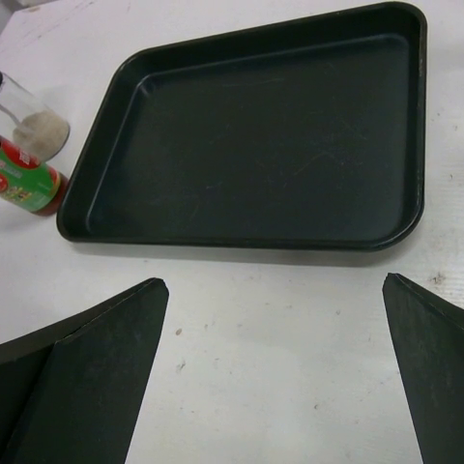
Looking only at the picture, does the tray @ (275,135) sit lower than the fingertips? No
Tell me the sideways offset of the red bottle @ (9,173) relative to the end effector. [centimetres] Left 25.6 cm
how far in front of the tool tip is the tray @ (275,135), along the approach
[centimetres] 21.4 cm
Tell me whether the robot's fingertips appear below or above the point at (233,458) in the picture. Above
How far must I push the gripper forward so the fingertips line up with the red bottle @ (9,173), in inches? 7.6 in
